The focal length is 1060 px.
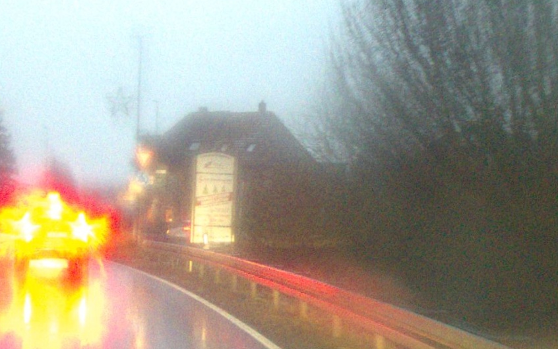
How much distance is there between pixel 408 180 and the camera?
14736 mm

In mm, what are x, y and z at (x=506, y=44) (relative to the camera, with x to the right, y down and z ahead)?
(2868, -1563, 13485)

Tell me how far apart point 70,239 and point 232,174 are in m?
4.59

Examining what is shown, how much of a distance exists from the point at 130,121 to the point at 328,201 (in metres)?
21.0

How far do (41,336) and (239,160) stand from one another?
6.77m

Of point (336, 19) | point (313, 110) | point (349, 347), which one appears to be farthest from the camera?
point (313, 110)

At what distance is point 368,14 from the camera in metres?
16.3

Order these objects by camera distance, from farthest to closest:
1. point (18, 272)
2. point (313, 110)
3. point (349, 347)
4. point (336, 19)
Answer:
point (313, 110), point (18, 272), point (336, 19), point (349, 347)

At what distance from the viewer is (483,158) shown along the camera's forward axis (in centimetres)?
1594

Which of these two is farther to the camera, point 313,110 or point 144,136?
point 144,136

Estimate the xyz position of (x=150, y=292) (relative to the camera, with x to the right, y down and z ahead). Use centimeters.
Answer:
(-513, 448, 4234)

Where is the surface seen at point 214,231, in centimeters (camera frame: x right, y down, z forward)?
(-140, 117, 2281)

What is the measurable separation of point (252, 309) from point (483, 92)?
212 inches

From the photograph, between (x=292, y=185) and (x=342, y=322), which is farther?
(x=292, y=185)

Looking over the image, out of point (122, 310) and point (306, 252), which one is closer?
point (306, 252)

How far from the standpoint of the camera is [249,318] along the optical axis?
15.2 meters

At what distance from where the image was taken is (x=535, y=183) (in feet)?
46.5

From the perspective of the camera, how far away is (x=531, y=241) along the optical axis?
14.8 meters

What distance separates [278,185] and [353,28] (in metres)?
7.72

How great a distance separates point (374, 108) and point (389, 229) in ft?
21.7

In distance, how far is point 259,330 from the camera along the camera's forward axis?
556 inches

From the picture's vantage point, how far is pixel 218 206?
91.2 ft

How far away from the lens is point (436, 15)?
44.4 ft
